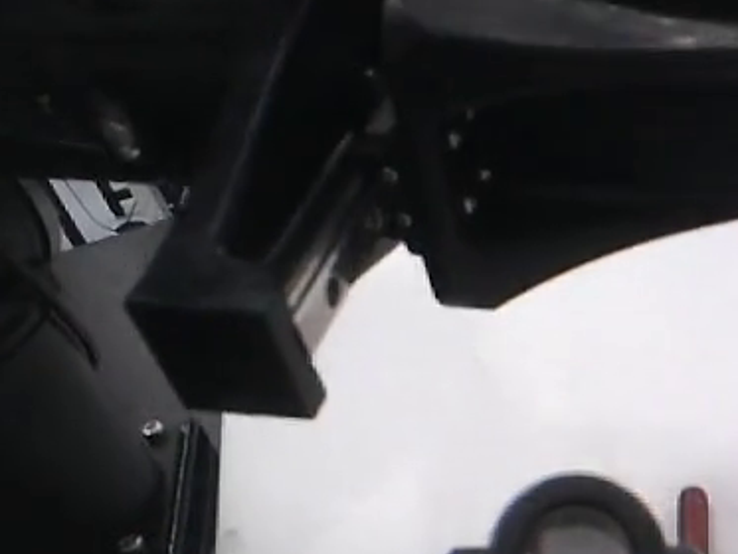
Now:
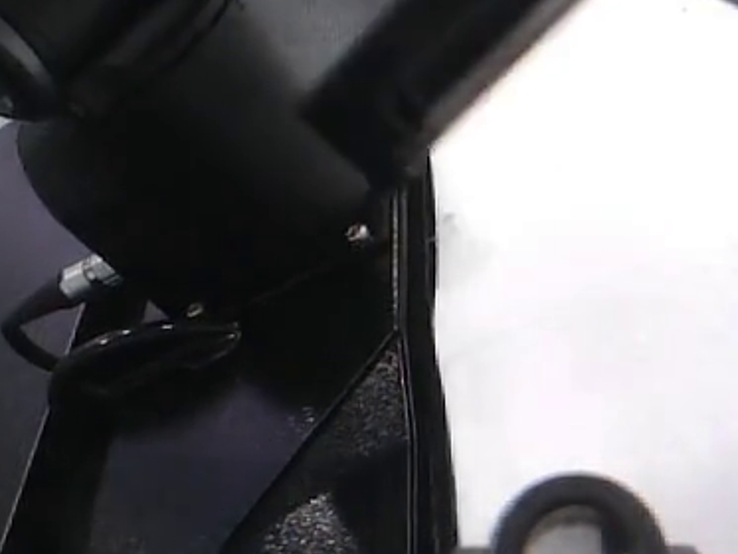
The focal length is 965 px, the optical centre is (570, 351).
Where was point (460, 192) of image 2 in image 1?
[247, 505]
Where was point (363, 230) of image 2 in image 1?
[138, 541]
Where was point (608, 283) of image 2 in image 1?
out of view
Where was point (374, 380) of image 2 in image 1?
out of view
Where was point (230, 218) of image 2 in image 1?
out of view
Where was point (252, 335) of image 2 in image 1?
out of view
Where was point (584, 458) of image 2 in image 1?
out of view
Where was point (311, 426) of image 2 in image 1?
out of view
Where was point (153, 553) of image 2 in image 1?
out of view
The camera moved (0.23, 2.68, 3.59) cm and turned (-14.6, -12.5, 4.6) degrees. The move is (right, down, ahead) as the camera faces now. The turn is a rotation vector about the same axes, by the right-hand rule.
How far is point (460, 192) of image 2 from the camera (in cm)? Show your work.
Match in image 1: (247, 505)
Lens distortion: small
Without the rotation = (247, 505) rotated by (14.6, 12.5, -4.6) degrees = (474, 271)
Parallax in y = 271 - 192 = 79 px
Pixels from centre = 271 - 351 = -80 px
Depth = (focal length × move down - pixels from centre × move ahead) / parallax = (965 × 2.68 - (-80) × 3.59) / 79 = (2586.2 - (-287.2)) / 79 = 2873.4 / 79 = 36.4 cm
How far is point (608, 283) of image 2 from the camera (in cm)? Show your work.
Match in image 1: out of view, so can't triangulate
Depth ≈ 30.1 cm
